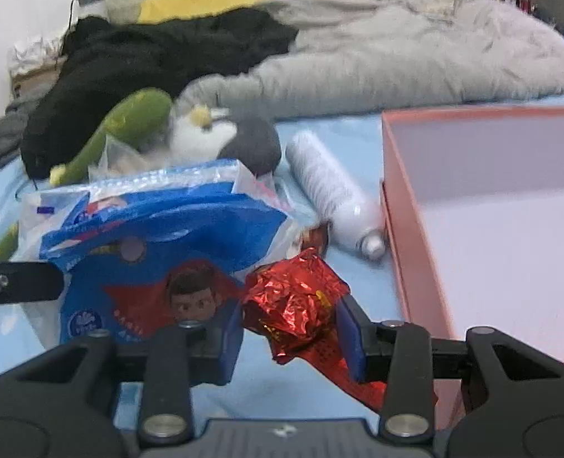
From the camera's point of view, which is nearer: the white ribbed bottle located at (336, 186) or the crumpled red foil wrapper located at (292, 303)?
The crumpled red foil wrapper.
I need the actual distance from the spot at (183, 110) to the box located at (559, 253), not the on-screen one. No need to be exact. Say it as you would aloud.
Sixty-two centimetres.
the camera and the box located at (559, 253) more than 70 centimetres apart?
No.
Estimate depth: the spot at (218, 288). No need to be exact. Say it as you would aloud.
Twenty-one centimetres.
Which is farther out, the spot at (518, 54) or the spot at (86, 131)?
The spot at (518, 54).
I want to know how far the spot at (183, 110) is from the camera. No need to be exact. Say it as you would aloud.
Seventy centimetres.
